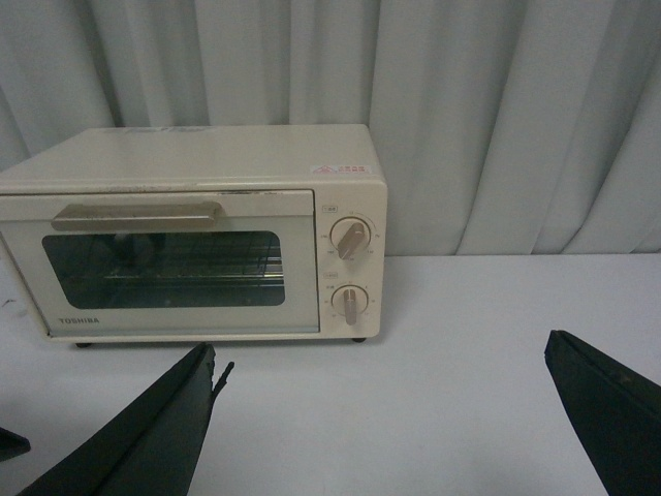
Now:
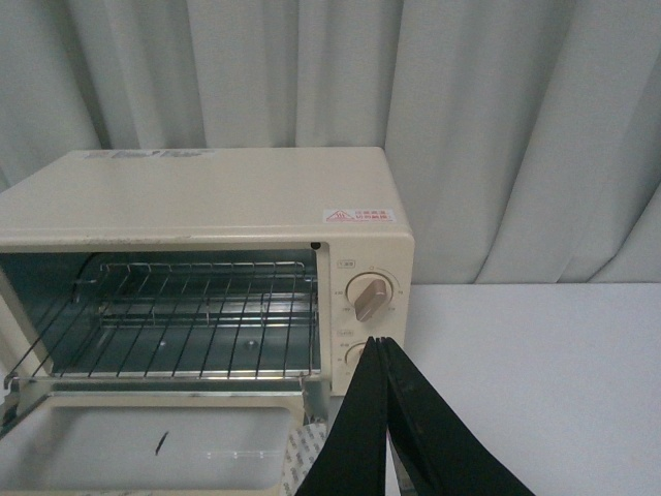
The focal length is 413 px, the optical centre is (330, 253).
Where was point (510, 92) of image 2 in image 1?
[478, 74]
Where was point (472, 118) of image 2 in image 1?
[445, 97]
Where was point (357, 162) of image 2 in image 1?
[343, 135]
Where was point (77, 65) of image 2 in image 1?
[96, 52]
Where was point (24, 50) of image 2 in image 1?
[51, 38]
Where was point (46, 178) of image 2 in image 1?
[69, 148]
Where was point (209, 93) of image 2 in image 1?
[212, 76]
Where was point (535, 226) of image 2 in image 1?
[506, 198]
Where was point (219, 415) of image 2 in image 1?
[219, 357]
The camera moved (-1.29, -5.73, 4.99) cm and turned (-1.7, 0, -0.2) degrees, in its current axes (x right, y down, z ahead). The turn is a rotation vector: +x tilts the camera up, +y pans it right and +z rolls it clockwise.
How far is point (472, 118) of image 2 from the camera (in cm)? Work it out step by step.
In image 1: (445, 97)
Lens distortion: small
With the camera's turn undone = (445, 97) rotated by (1.7, 0, 0.2) degrees = (447, 83)
Disparity in y = 83 - 118 = -35 px
Pixels from centre = 83 - 253 = -170 px
Depth = (focal length × move down - pixels from centre × move ahead) / disparity = (413 × (-5.73) - (-170) × 4.99) / (-35) = (-2366.49 - (-848.3)) / (-35) = -1518.19 / (-35) = 43.4 cm
